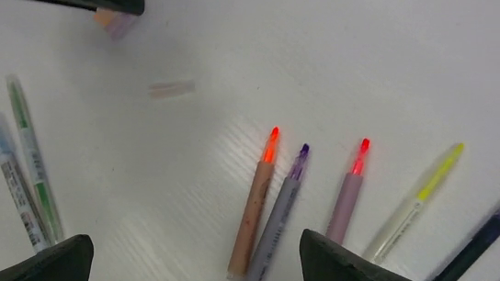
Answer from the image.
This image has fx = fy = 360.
What forward distance along the approach axis separates the fingertips from the yellow pen at (401,220)? Report lengths in m. Number only.
=> 0.046
Which way, and how far, should the hand shift sideways to be centered on the yellow pen at (401,220)? Report lengths in m.
=> 0.123 right
Compared with the jaws, is the green pen at (39,177) on the left or the right?
=> left
How far should I advance the hand so its fingertips are level with the green pen at (39,177)? Report lengths in m. Number only.
=> 0.110
